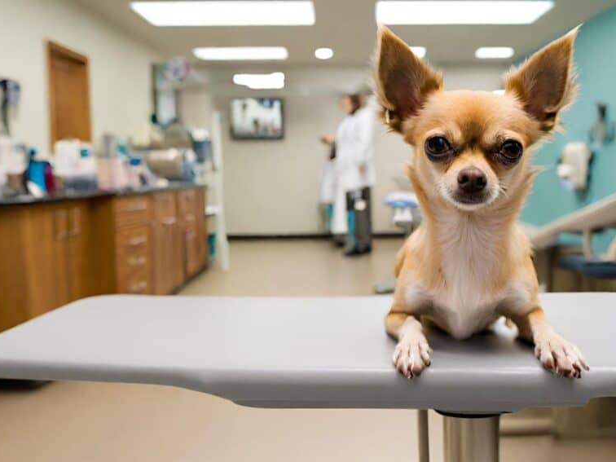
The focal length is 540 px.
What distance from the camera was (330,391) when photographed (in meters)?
0.60

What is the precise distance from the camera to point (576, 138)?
3517 mm

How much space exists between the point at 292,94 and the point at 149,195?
165cm

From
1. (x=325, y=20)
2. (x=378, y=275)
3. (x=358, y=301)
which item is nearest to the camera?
(x=358, y=301)

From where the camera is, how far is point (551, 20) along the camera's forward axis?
181 centimetres

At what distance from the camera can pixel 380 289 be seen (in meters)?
3.74

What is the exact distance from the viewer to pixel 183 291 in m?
3.87

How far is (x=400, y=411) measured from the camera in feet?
6.23

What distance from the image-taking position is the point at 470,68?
4.39ft

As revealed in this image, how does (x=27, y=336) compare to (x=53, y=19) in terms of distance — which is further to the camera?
(x=53, y=19)

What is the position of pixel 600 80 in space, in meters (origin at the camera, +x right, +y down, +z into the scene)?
(1.69, -0.87, 3.12)

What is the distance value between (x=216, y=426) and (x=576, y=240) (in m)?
1.63

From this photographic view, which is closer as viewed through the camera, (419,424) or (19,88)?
(419,424)

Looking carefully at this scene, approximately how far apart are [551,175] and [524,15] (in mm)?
1501

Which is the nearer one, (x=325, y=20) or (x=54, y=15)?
(x=325, y=20)

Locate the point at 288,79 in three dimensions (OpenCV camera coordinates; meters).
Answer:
(-0.07, -0.51, 1.82)

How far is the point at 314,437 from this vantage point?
1.76 metres

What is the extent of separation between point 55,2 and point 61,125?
0.84 meters

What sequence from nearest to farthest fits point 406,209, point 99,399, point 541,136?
point 541,136, point 99,399, point 406,209

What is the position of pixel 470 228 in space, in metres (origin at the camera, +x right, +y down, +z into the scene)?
(0.21, 0.00, 0.69)

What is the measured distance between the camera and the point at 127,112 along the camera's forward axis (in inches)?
186

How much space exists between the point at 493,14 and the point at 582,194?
1732 millimetres

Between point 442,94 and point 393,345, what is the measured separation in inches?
13.0
